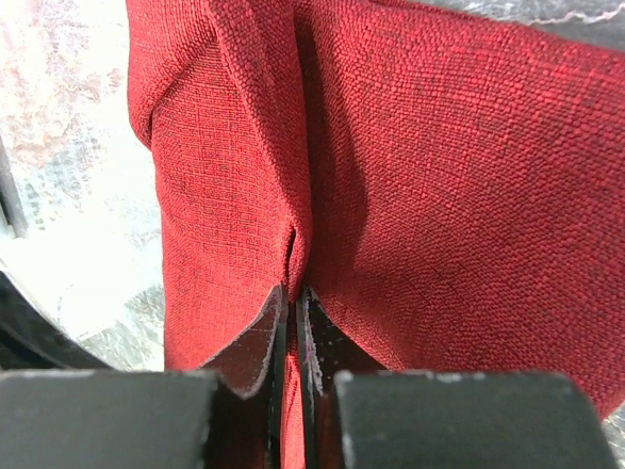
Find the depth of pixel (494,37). Relative to the camera, pixel (494,37) sits at a depth of 8.2 cm.
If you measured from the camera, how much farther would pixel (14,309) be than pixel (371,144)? The extra depth of pixel (14,309) over pixel (371,144) is 5.8 cm.
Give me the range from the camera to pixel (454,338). Seen from the camera, pixel (454,338) lies at a depth of 10.8 cm.
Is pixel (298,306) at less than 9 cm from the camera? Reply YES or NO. NO.
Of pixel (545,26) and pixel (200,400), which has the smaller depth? When pixel (545,26) and pixel (200,400) are compared by distance to the camera, the closer is pixel (200,400).
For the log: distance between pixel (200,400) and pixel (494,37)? The distance of pixel (200,400) from pixel (494,37) is about 8.3 cm.
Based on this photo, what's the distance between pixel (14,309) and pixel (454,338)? The distance separating pixel (14,309) and pixel (454,338) is roughly 16.6 cm.
